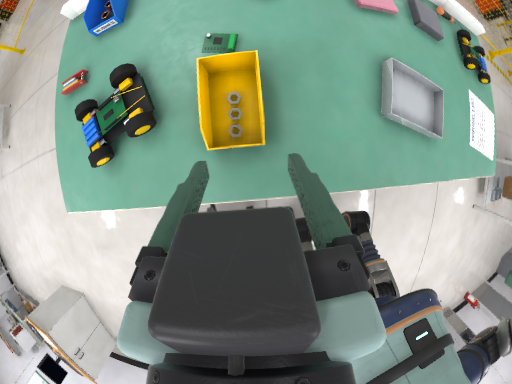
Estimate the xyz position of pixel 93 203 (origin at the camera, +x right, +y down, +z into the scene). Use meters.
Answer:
(-0.434, 0.031, 0.387)

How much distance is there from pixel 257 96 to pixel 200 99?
4.58 inches

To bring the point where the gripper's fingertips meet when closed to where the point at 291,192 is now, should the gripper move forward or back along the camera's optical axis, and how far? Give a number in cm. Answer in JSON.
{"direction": "forward", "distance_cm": 21.8}

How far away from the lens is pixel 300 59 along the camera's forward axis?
0.321m

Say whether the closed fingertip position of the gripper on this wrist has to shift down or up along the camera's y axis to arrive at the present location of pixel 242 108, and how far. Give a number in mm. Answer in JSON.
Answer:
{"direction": "up", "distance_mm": 135}

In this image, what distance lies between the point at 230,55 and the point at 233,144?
0.166 meters

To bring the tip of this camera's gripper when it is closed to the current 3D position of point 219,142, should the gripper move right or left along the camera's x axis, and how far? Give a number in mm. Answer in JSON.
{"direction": "left", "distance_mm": 63}

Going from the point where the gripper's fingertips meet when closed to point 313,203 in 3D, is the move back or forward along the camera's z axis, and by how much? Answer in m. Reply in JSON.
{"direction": "back", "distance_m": 0.064}

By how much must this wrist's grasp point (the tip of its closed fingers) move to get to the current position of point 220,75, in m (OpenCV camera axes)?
(-0.062, -0.204, 0.159)

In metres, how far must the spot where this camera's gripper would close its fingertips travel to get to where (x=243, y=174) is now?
0.210

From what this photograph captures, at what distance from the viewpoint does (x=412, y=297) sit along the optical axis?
11.14 inches

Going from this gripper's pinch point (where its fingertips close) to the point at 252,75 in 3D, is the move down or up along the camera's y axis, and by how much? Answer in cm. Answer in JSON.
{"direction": "up", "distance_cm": 20.2}

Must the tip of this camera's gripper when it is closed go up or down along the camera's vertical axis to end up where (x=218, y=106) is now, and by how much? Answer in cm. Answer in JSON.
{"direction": "up", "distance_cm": 14.1}

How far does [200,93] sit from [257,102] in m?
0.114

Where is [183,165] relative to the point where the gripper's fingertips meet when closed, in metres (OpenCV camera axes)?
(-0.139, -0.030, 0.203)

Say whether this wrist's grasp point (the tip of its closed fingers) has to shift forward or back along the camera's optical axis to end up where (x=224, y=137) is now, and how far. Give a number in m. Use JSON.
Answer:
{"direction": "forward", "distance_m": 0.188}

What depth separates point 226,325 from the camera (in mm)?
26

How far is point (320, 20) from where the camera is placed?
0.963ft

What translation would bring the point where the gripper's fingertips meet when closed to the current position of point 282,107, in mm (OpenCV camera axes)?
(58, -140, 179)

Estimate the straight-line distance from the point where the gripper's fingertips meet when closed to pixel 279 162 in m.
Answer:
0.213
